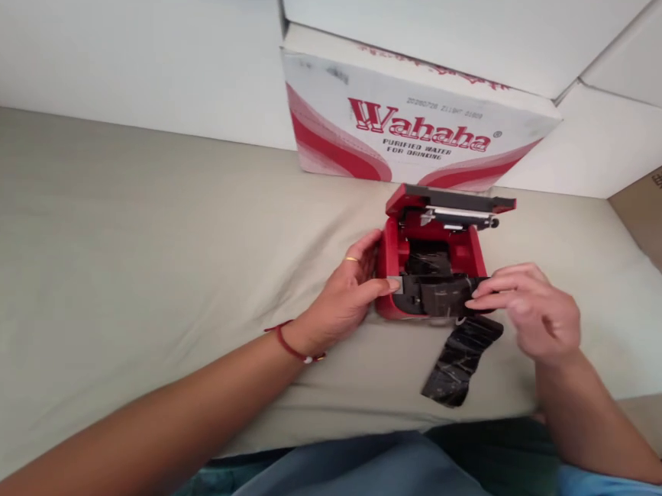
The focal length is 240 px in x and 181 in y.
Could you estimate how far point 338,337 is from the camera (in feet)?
0.837

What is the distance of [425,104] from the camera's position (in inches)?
10.45

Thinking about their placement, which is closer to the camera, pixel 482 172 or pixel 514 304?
pixel 514 304

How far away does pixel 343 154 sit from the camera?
14.56 inches

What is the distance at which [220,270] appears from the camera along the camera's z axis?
33.5 centimetres

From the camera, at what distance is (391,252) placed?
25.7 cm

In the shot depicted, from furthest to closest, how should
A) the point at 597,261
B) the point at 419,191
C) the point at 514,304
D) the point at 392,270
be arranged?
1. the point at 597,261
2. the point at 392,270
3. the point at 419,191
4. the point at 514,304

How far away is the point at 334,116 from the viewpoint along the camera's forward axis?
12.11 inches

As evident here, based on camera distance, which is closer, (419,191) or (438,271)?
(419,191)

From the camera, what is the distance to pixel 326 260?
34.1 cm

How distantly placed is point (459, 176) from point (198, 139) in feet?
1.429

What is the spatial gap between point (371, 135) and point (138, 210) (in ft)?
1.088

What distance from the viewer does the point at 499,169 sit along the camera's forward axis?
34.6 cm

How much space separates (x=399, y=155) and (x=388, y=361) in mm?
368

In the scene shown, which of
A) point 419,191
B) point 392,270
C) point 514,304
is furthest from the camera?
point 392,270

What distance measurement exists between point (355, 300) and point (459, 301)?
0.335ft

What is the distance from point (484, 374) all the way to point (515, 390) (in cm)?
4.8

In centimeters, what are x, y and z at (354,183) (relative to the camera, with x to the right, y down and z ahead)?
(3.9, -14.1, 41.4)

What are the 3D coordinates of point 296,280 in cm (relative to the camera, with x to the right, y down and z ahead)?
(-3.8, 5.4, 32.6)

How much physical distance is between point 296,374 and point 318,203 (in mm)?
287

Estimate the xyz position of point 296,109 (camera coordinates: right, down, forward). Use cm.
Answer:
(-3.5, -20.9, 31.3)

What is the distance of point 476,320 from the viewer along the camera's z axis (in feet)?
0.845

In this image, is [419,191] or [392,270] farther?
[392,270]
